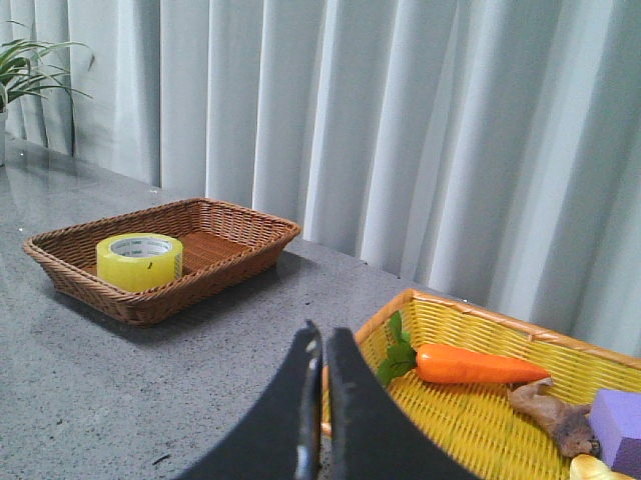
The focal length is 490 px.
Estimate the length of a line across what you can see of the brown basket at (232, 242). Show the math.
Real size ≈ 35.0 cm
Opposite edges: (55, 288), (299, 231)
Size in the image = sqrt((299 - 55)^2 + (288 - 231)^2) = 251 px
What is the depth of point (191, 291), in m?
0.616
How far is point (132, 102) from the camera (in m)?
1.125
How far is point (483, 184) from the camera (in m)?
0.718
